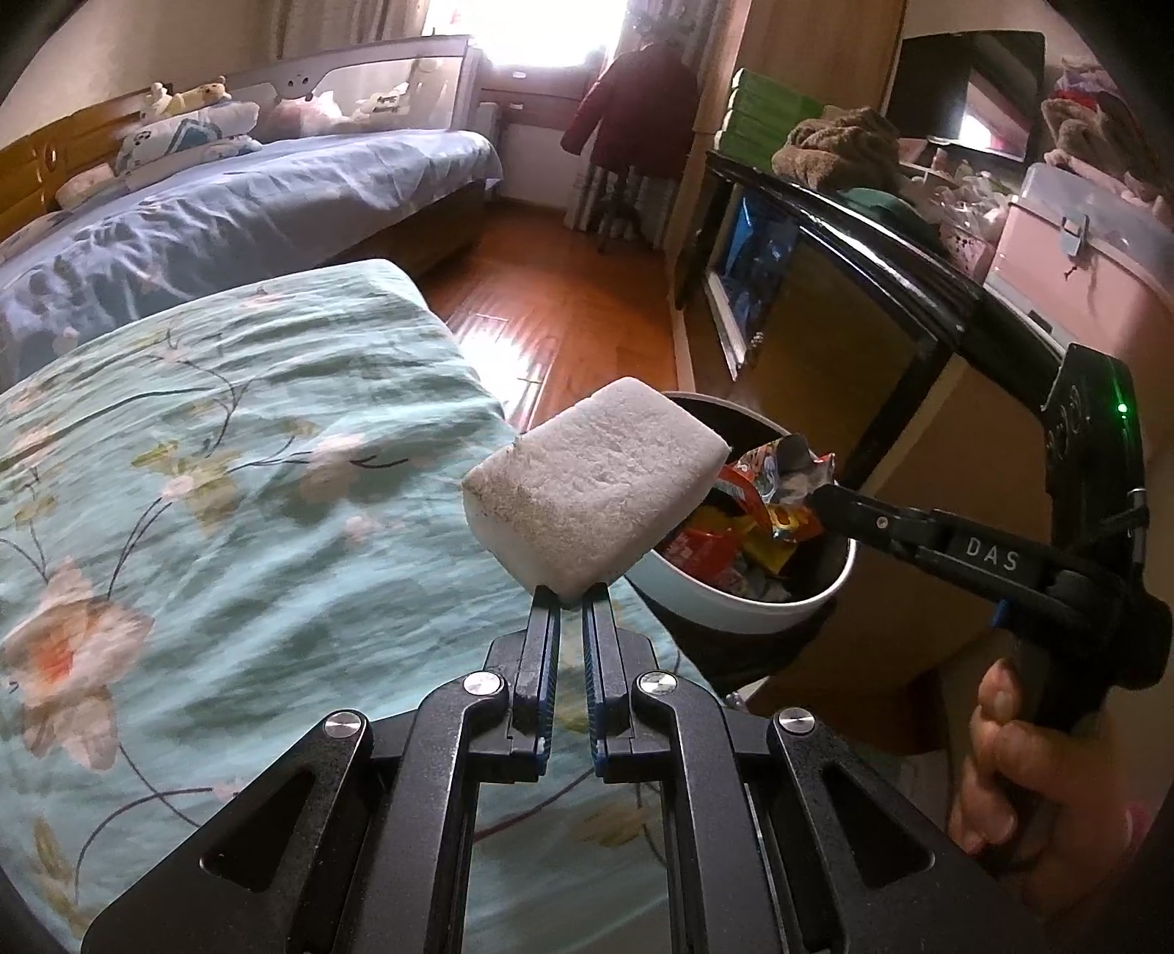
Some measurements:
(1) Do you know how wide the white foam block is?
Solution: roughly 5.1 centimeters
